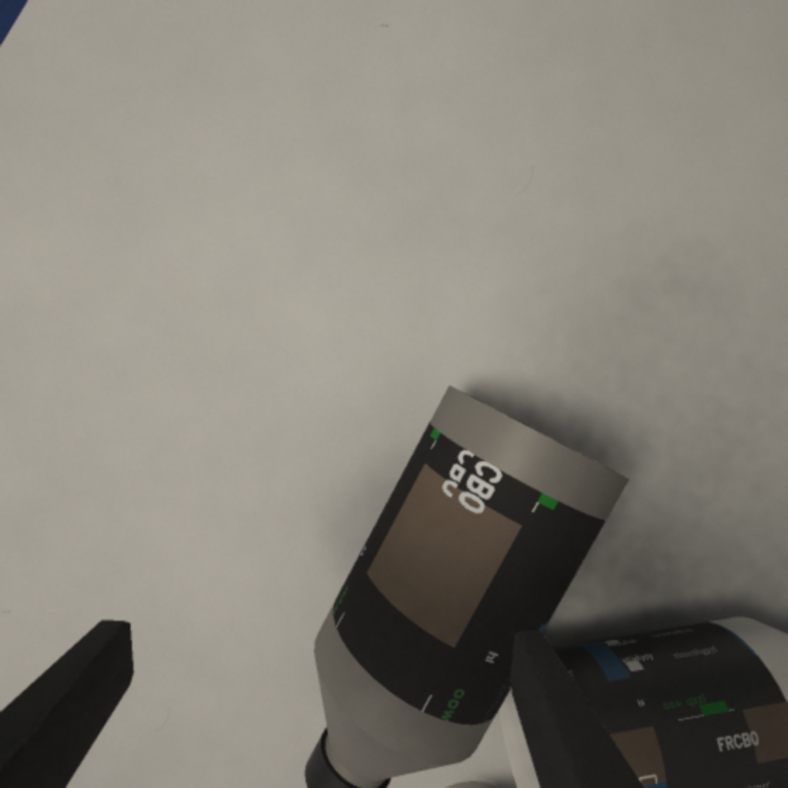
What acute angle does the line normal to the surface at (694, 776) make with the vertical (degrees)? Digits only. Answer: 8
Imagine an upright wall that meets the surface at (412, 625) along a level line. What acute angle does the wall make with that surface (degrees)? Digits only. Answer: 59
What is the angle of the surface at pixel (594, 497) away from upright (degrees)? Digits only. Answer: 68
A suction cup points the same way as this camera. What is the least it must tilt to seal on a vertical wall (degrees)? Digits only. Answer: 80
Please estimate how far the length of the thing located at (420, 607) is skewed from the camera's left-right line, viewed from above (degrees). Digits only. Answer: 62
